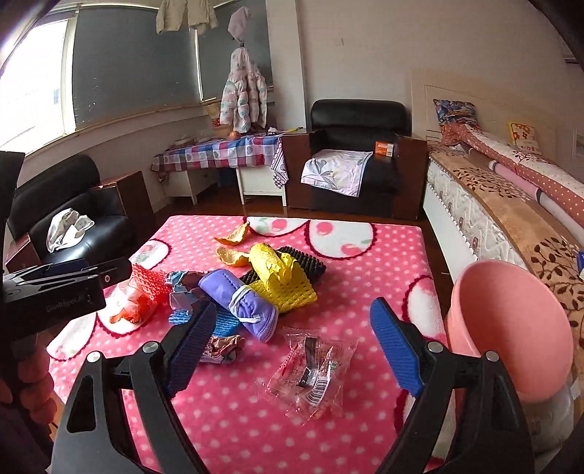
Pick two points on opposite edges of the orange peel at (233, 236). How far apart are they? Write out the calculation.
Physical size ≈ 5.3 cm
Edges: (220, 243), (248, 230)
Apparent size = √((248 - 220)² + (243 - 230)²) = 31 px
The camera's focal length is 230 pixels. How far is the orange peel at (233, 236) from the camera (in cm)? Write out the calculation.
Distance from the camera = focal length · physical size / apparent size = 230 · 5.3 / 31 = 39.3 cm
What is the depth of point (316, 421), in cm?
13.8
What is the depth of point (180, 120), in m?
1.861
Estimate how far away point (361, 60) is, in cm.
139.9
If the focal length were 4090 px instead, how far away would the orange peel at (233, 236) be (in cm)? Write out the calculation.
Distance from the camera = focal length · physical size / apparent size = 4090 · 5.3 / 31 = 699.3 cm
